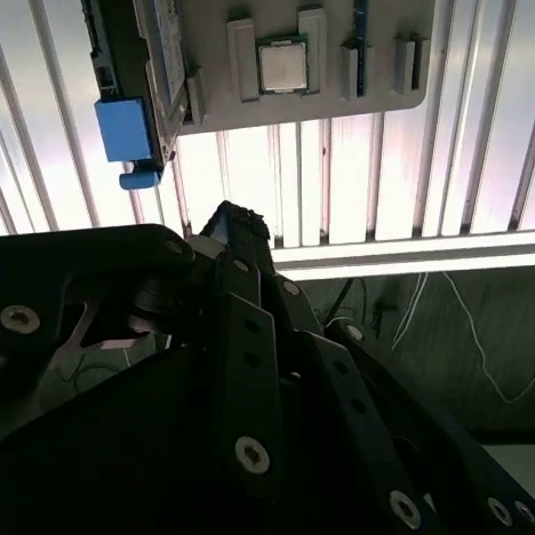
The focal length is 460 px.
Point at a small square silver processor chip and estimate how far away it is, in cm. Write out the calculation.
Location: (282, 60)
Edges: (260, 67), (306, 65)
Size in pixels = √((306 − 260)² + (67 − 65)²) = 46 px
True size ≈ 3.1 cm
Depth = focal length × true size / size in pixels = 460 × 3.1 / 46 = 31.0 cm
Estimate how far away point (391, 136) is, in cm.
35.2
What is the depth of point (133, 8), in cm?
17.6
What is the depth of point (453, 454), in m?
0.087
